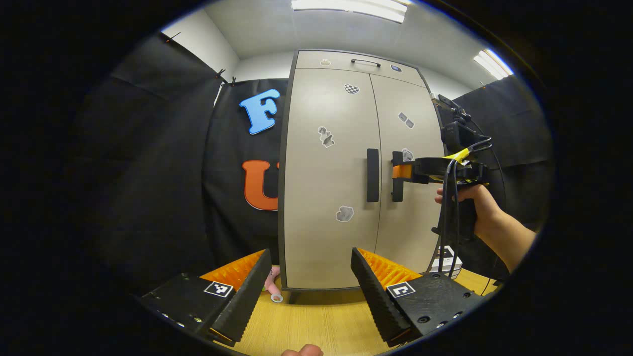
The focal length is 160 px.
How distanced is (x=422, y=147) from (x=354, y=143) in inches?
8.36

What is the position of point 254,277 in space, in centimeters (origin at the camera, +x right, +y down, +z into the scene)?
(-4.6, 8.3, 9.0)

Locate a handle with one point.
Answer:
(366, 62)

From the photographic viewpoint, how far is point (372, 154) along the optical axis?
356 mm

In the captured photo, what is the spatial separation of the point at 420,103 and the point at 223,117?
100.5 centimetres

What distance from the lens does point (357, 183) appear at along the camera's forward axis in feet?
1.257

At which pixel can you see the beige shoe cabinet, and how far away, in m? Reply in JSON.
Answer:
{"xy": [327, 199], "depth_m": 0.379}

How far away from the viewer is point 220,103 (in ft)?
2.624

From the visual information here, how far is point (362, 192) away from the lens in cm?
38.2

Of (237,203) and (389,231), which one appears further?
(237,203)

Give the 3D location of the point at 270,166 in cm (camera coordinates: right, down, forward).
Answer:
(-24.3, -6.6, 81.5)

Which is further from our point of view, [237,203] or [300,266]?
[237,203]

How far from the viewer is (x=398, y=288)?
0.061 metres

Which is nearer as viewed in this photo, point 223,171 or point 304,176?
point 304,176

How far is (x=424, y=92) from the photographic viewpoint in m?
0.392

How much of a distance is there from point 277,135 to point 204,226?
70.5 cm

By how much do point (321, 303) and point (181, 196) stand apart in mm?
783

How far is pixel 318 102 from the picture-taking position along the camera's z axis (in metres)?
0.393

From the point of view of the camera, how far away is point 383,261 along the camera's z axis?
0.357 ft
